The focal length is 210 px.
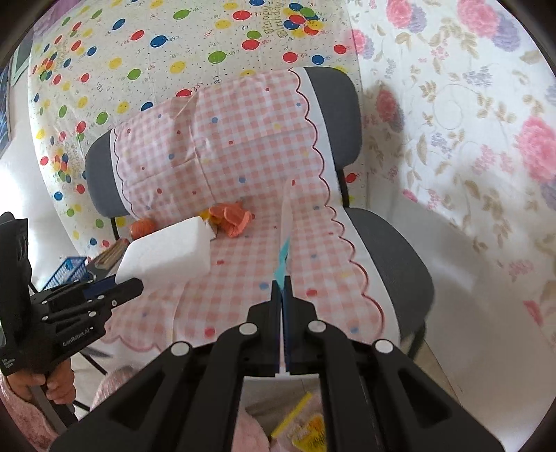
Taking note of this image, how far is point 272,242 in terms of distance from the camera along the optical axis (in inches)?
16.05

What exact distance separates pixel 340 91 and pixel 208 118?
0.31 m

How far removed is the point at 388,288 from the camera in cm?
25.5

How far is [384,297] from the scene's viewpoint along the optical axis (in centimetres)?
24.5

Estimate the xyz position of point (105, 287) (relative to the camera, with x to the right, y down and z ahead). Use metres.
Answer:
(-0.167, 0.052, 0.154)

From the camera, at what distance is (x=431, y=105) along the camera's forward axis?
1.120 feet

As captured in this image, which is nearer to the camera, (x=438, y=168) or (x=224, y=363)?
(x=224, y=363)

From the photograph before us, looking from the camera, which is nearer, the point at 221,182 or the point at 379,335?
the point at 379,335

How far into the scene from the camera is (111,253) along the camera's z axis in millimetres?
451

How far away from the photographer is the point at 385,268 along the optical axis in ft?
0.94

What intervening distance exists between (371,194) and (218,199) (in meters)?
0.59

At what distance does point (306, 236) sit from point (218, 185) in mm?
247

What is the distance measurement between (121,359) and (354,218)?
502mm

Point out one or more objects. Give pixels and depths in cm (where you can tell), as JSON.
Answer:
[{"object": "floral wall", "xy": [469, 139]}, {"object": "chair", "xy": [334, 104], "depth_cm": 40.6}]

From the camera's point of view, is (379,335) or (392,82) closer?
(379,335)

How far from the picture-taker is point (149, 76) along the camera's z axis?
428mm

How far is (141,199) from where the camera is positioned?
0.50 metres

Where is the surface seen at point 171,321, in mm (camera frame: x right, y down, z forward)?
(-154, 126, 268)
